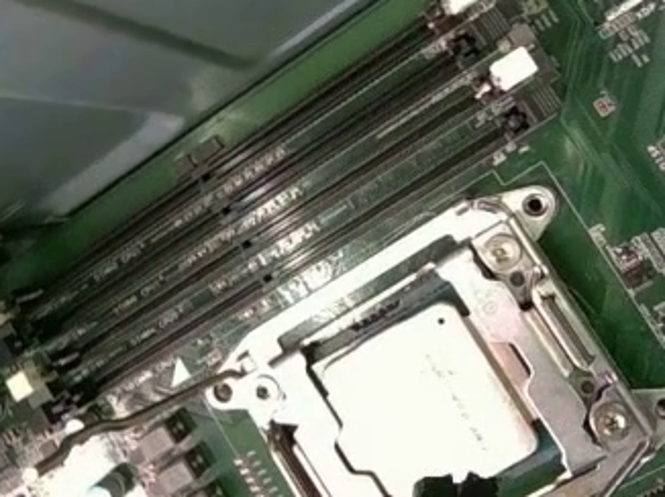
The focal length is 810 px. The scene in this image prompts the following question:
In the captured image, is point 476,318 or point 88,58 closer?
point 88,58

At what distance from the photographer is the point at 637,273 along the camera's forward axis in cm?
19.1

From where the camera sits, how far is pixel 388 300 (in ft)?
0.661

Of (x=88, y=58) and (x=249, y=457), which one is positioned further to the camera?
(x=249, y=457)

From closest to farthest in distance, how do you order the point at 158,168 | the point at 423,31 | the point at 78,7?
the point at 78,7 → the point at 423,31 → the point at 158,168

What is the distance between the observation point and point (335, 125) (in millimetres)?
201

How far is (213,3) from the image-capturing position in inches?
5.58

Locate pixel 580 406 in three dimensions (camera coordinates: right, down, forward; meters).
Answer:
(0.056, 0.036, 0.190)

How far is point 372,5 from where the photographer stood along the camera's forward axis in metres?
0.194

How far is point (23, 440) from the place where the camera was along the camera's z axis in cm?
23.2

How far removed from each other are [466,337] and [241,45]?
0.278 feet

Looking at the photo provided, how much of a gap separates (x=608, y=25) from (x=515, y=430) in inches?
3.79

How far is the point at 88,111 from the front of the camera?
159 mm

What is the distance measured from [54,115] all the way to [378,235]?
0.280 feet

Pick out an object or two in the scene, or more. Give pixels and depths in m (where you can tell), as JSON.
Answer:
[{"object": "thin wire lever", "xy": [602, 491]}, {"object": "cpu cover", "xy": [323, 320], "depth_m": 0.207}]

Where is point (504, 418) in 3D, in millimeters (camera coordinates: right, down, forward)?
(40, 39, 194)

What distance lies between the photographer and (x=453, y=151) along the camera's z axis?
0.640 ft

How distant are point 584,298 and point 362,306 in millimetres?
53
